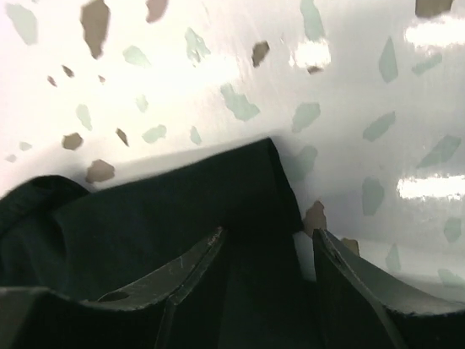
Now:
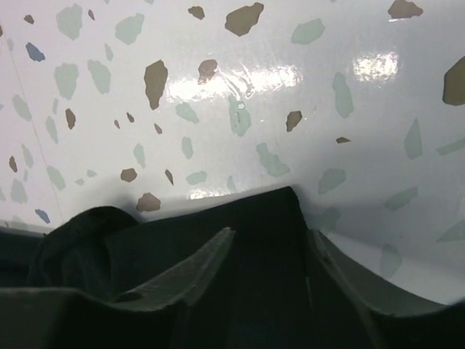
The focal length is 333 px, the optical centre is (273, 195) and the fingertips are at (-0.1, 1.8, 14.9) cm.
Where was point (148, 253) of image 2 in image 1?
[106, 223]
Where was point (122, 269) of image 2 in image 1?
[77, 245]
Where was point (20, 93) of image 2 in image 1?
out of view
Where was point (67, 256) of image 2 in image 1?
[5, 238]
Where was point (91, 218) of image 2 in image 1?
[36, 189]
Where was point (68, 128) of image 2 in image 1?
out of view
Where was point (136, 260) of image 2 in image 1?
[93, 233]
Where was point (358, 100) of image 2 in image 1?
[328, 22]
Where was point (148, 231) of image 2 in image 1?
[104, 199]
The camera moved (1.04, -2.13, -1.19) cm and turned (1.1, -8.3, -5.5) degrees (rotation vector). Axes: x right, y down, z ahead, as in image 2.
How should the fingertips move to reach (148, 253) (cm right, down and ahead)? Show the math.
In image 1: (106, 223)
Lens distortion: small
With the camera's turn undone = (106, 223) rotated by (-1.1, 8.3, 5.5) degrees = (160, 215)
Shift in y = 215 - 253 = -38 px
Pixels from centre = 215 - 195 = 20 px
Depth = (focal length * move down - pixels from centre * move ahead) / shift = (333 * (-2.13) - 20 * (-1.19)) / (-38) = (-709.29 - (-23.8)) / (-38) = -685.49 / (-38) = 18.0 cm
Right of the camera = (x - centre x) * depth / focal length = (148 - 273) * 18.0 / 333 = -6.8 cm
Down from the camera = (y - centre y) * depth / focal length = (253 - 195) * 18.0 / 333 = 3.1 cm
Offset = (right, down, depth) - fingertips = (-6.8, 3.1, 18.0) - (-0.1, 1.8, 14.9) = (-6.7, 1.3, 3.1) cm
Would the fingertips close on that exact spot? no
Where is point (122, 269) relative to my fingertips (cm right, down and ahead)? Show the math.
In image 1: (77, 245)
Lens distortion: small
With the camera's turn undone = (77, 245) rotated by (-1.1, 8.3, 5.5) degrees = (133, 232)
Shift in y = 232 - 269 = -37 px
Pixels from centre = 232 - 195 = 37 px
Depth = (focal length * move down - pixels from centre * move ahead) / shift = (333 * (-2.13) - 37 * (-1.19)) / (-37) = (-709.29 - (-44.03)) / (-37) = -665.26 / (-37) = 18.0 cm
Right of the camera = (x - centre x) * depth / focal length = (122 - 273) * 18.0 / 333 = -8.2 cm
Down from the camera = (y - centre y) * depth / focal length = (269 - 195) * 18.0 / 333 = 4.0 cm
Offset = (right, down, depth) - fingertips = (-8.2, 4.0, 18.0) - (-0.1, 1.8, 14.9) = (-8.1, 2.2, 3.1) cm
Would the fingertips close on that exact spot? no
